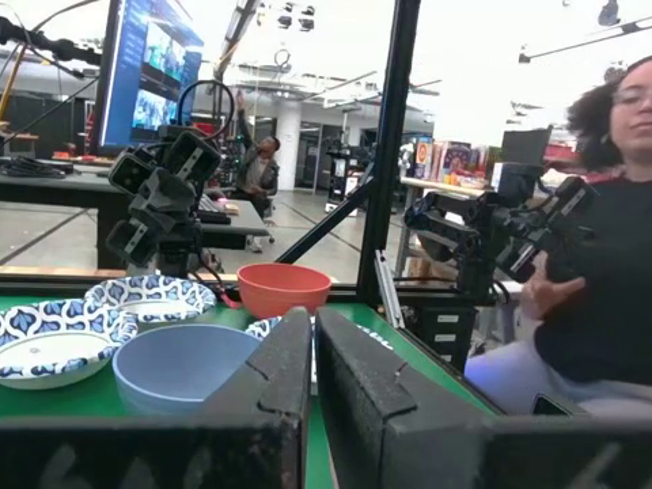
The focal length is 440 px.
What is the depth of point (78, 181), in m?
1.145
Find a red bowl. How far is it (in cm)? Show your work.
Position in the image: (285, 292)
Edges: (241, 291), (328, 291)
Span in pixels = 328 - 241 = 87 px
Physical span ≈ 13.2 cm
Distance = focal length × physical span / span in pixels = 440 × 13.2 / 87 = 66.8 cm
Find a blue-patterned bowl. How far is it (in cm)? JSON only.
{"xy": [165, 299], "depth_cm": 71.2}
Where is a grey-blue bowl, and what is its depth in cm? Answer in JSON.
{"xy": [177, 361], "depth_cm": 47.6}
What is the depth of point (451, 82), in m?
4.145
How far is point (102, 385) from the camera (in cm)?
47.2
